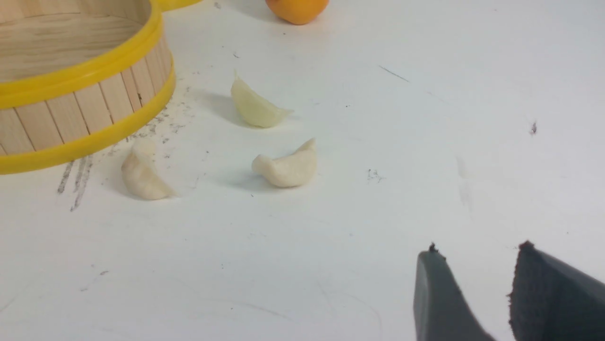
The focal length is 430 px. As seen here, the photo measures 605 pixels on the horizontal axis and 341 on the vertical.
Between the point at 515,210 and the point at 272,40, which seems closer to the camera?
the point at 515,210

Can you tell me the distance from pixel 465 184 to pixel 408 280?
98 millimetres

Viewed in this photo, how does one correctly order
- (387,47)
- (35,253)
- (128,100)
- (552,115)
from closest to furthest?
(35,253), (128,100), (552,115), (387,47)

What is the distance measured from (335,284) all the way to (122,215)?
149mm

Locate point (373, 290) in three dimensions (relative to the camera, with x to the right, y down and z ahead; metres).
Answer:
(0.036, 0.064, 0.247)

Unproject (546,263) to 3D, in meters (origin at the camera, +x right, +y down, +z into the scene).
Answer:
(0.054, 0.019, 0.099)

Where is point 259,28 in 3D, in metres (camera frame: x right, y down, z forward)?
(-0.061, -0.174, 0.499)

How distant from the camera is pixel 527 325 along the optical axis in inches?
4.01

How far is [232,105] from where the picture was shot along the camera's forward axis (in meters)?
0.38

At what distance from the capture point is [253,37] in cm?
48.2

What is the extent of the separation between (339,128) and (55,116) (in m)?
0.21

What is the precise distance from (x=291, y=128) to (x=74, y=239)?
179 millimetres

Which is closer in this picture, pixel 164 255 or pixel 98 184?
pixel 164 255

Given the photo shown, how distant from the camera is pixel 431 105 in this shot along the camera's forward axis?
0.39m

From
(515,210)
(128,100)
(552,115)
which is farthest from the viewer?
(552,115)

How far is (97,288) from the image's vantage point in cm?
24.6

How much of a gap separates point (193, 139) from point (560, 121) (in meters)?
0.31

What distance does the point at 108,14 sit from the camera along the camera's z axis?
0.43 metres

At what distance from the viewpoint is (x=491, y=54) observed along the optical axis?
459mm

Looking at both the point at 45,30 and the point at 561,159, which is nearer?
the point at 561,159

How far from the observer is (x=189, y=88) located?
40.1 centimetres

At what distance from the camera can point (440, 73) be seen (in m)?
0.43

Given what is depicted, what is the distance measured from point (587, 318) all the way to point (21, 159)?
345mm
